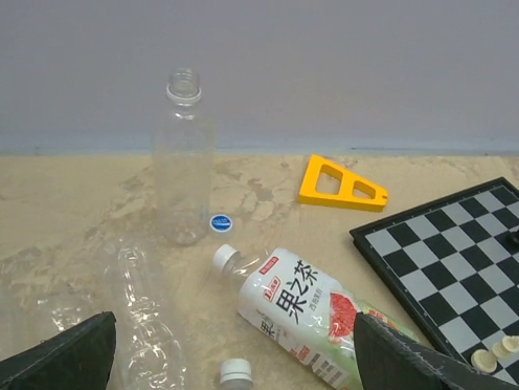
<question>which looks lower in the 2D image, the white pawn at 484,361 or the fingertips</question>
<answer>The white pawn at 484,361</answer>
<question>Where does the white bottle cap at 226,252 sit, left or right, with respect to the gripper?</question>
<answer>Left</answer>
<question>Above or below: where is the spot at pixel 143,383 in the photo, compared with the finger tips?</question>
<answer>Below</answer>
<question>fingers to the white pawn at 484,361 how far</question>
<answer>38.7 cm</answer>
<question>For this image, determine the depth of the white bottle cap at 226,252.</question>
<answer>44.1 cm</answer>
